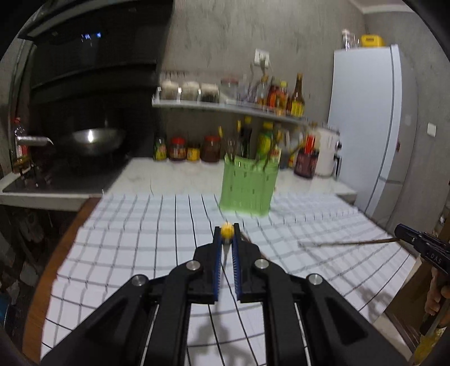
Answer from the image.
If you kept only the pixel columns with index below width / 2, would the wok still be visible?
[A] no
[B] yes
[B] yes
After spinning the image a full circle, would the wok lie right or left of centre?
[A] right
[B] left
[B] left
